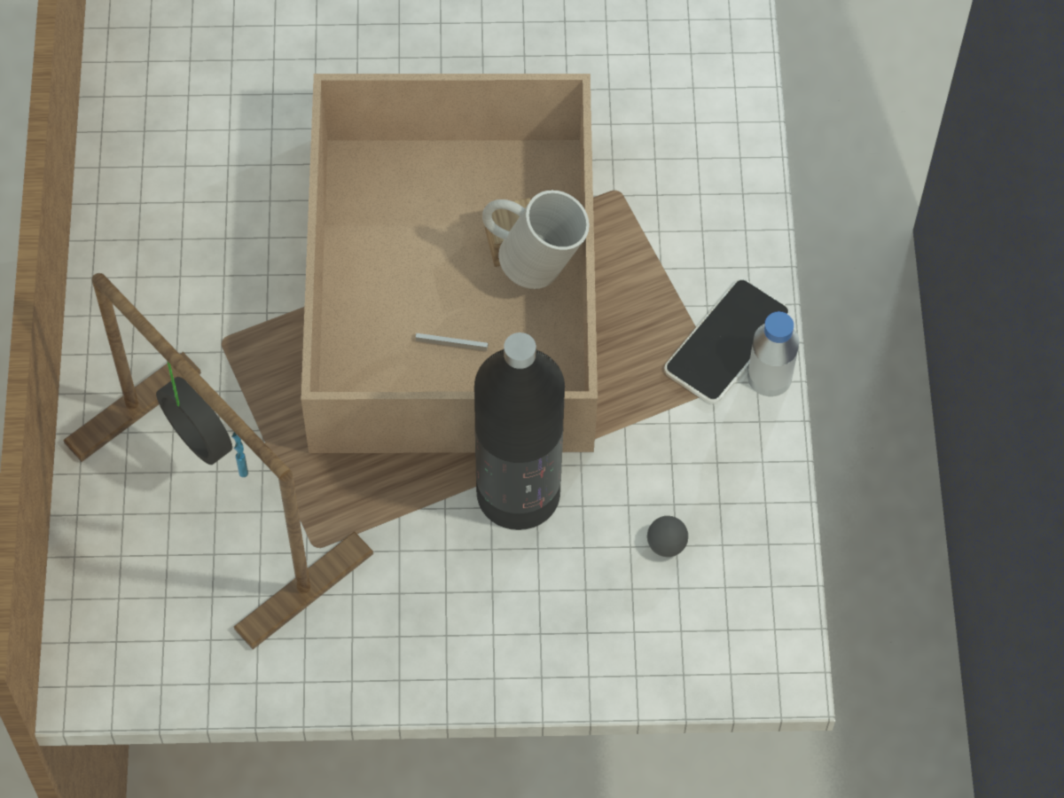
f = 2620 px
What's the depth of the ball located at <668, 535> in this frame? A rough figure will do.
about 2.7 metres
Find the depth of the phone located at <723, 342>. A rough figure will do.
about 2.8 metres
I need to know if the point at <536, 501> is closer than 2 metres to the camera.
no
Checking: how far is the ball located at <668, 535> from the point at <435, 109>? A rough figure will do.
about 0.6 metres
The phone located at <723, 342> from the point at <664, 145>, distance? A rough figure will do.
about 0.3 metres
